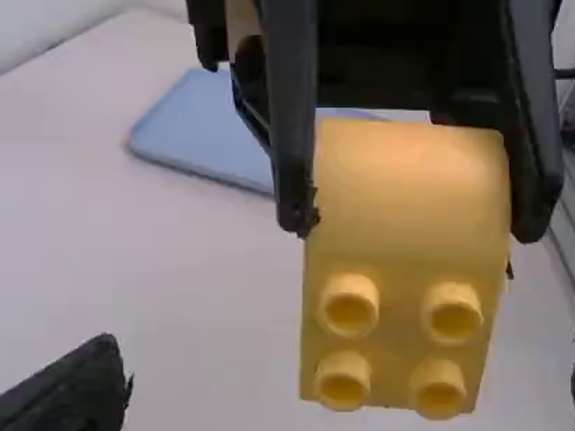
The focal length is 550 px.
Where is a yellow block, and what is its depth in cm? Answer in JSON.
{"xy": [406, 228], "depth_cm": 8.3}
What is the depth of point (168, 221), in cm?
49.8
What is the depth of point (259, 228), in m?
0.530
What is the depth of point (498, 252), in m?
0.084
